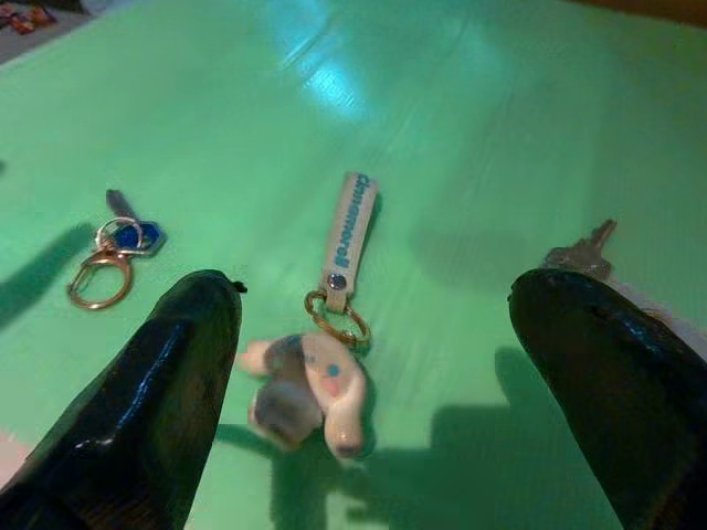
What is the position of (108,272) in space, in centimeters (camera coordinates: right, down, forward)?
(-9.9, 0.5, 17.9)

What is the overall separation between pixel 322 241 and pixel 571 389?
0.13 meters

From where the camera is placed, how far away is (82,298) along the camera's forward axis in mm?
170

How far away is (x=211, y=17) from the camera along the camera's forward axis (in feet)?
1.07

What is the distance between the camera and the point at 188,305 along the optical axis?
0.267ft

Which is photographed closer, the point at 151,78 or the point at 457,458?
the point at 457,458

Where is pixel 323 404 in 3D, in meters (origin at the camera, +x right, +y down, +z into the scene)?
(-0.010, 0.045, 0.139)

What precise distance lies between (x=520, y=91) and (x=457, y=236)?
139mm

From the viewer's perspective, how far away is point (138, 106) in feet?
0.82

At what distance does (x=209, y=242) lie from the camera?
0.19 metres

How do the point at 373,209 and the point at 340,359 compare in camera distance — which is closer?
the point at 340,359

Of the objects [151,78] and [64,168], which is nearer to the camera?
[64,168]

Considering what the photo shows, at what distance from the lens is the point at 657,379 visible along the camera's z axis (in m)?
0.06

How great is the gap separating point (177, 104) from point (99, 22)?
12.5 cm

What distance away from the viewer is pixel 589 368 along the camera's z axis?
3.07 inches

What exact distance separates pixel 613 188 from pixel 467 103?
9.7cm

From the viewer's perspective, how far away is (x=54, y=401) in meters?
0.15
